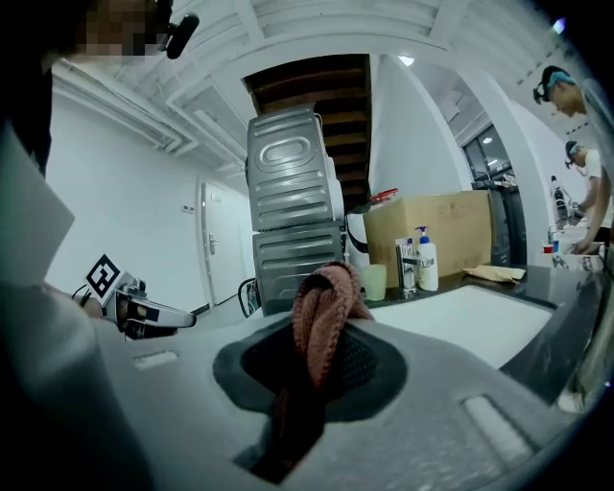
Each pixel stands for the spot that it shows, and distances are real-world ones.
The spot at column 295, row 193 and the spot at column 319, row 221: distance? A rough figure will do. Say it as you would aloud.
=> twenty-one centimetres
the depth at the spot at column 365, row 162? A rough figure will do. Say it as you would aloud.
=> one hundred eighty-five centimetres
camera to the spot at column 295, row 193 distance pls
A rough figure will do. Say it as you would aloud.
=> seventy-seven centimetres
